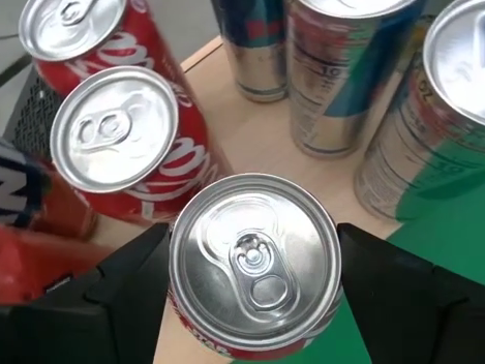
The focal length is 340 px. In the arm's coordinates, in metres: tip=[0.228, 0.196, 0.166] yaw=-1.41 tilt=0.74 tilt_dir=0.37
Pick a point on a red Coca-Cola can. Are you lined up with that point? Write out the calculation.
Red Coca-Cola can: pixel (250, 262)
Spot straight below the gripper: (254, 240)
Error right in the image ~ 0.000 m
Error up in the image ~ -0.007 m
Image right, in the arm's axes = (cos(yaw), sin(yaw)) = (cos(-1.41), sin(-1.41)) = (0.160, -0.987)
Image up, in the arm's axes = (-sin(yaw), cos(yaw)) = (0.987, 0.160)
Move = error right * image right + error up * image up = 0.000 * (0.160, -0.987) + (-0.007) * (0.987, 0.160) = (-0.007, -0.001) m
New position = tip + move = (0.228, 0.196) + (-0.007, -0.001) = (0.221, 0.195) m
Length of the move = sqrt((-0.007)**2 + (-0.001)**2) = 0.007 m
Lined up (within 0.02 m)? 0.007 < 0.02, so yes
